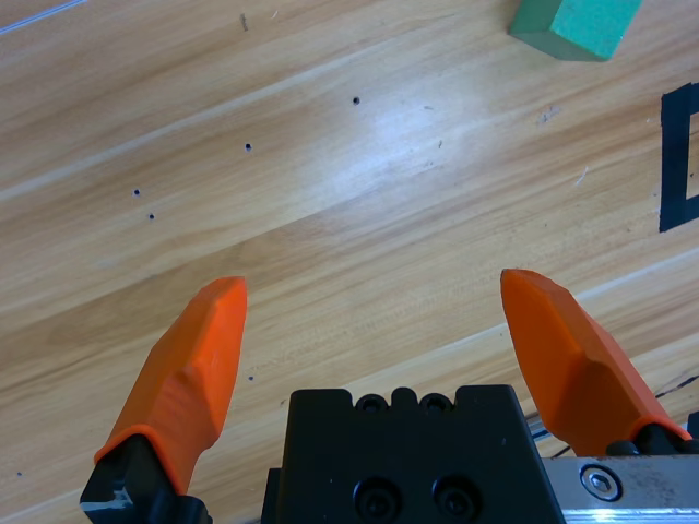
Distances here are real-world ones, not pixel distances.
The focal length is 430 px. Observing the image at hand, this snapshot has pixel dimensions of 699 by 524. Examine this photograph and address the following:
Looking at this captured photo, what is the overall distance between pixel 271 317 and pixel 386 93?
162mm

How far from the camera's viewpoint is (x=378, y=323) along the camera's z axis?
1.032 ft

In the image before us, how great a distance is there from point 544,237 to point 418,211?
98mm

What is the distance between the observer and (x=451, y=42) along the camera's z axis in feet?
0.783

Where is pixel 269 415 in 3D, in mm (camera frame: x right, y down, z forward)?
(-62, 118, 336)

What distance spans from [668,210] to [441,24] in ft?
0.723

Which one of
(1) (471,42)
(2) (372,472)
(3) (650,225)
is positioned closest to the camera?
(2) (372,472)

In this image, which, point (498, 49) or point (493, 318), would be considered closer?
point (498, 49)

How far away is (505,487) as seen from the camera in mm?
65

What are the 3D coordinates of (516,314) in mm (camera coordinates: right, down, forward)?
(52, 15, 134)

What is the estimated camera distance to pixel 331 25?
0.740ft

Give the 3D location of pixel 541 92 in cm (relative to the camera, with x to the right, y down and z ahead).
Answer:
(11.7, -10.5, 25.9)

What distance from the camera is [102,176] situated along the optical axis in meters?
0.239

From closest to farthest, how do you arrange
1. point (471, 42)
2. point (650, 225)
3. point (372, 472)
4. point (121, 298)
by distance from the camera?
point (372, 472) < point (471, 42) < point (121, 298) < point (650, 225)

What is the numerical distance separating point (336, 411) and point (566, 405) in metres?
0.064

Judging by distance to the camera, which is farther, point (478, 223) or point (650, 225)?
point (650, 225)

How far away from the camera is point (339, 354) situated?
1.052 feet

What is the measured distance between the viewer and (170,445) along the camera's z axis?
0.085m

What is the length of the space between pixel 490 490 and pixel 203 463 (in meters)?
0.339

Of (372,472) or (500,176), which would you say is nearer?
(372,472)

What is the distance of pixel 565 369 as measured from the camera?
4.13 inches

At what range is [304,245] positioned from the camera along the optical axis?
278mm

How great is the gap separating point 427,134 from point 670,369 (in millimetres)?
330
